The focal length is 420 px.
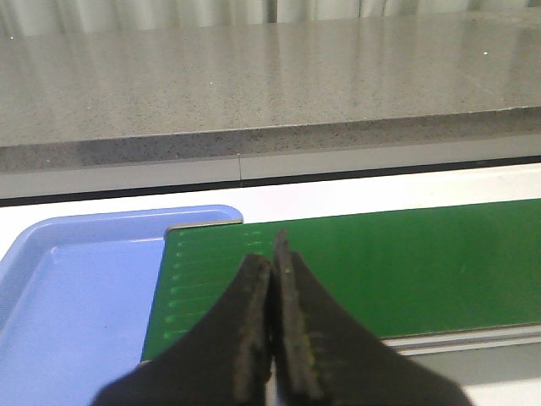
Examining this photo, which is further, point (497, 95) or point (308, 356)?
point (497, 95)

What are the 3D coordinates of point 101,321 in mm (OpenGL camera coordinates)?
(-166, -132, -410)

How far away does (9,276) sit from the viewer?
0.437m

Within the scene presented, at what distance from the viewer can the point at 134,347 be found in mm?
385

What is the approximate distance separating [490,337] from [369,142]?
316mm

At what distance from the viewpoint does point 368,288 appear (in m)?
0.346

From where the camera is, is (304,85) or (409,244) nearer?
(409,244)

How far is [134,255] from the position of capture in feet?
1.600

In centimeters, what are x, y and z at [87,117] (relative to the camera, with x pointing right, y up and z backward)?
(-25.9, 9.6, -59.2)

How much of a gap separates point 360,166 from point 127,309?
0.362 m

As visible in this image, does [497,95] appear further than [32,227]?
Yes

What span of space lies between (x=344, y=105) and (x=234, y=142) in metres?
0.171

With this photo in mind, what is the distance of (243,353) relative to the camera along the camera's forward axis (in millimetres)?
64

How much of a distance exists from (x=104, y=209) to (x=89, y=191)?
0.045m

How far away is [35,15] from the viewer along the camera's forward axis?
101.0 cm

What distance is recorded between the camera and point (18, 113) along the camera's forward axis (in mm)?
613

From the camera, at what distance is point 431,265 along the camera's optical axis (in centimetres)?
36.5
